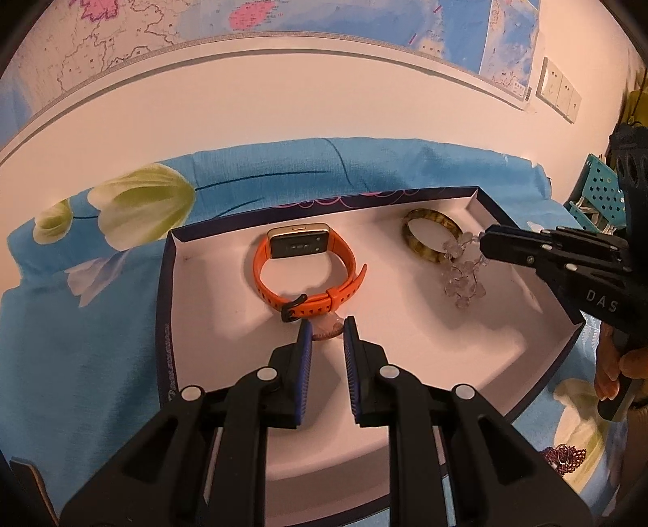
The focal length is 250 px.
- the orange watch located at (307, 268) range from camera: 17.1 centimetres
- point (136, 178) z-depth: 17.8 centimetres
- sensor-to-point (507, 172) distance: 32.1 centimetres
